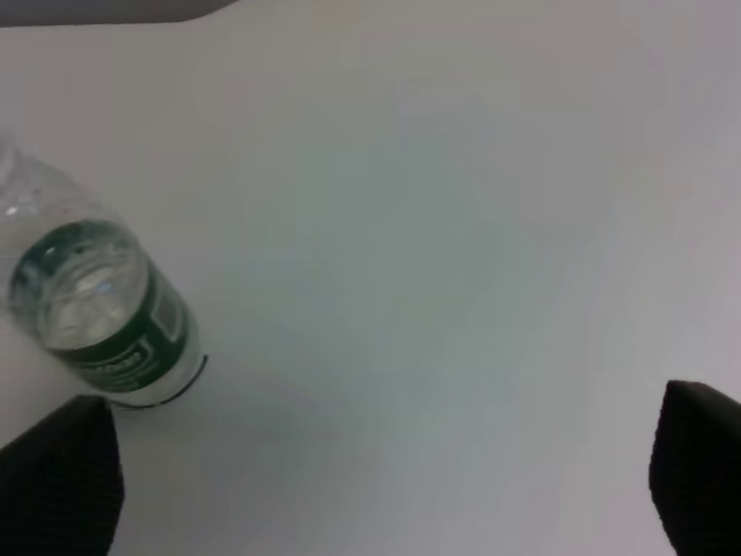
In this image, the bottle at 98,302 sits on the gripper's left.
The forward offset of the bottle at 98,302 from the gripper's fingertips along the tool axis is 14.2 cm.
